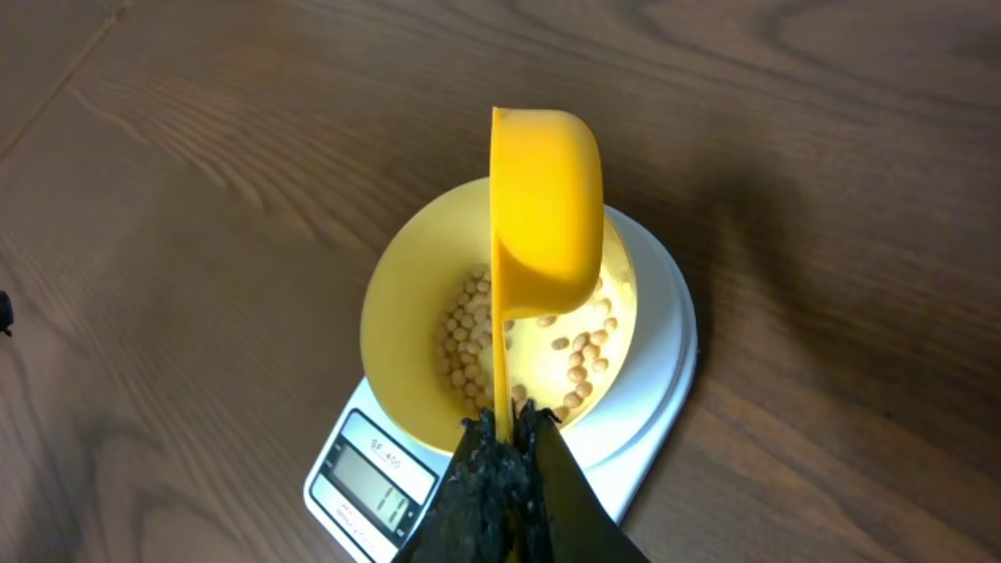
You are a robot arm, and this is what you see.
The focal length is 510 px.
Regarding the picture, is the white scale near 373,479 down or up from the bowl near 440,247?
Down.
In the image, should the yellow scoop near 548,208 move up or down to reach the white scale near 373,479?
Down.
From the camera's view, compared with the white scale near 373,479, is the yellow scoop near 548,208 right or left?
Right.
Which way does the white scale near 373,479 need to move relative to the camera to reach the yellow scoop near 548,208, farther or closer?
Closer.
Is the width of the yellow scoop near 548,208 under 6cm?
Yes.
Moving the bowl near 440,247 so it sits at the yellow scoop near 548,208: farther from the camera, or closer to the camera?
Closer.
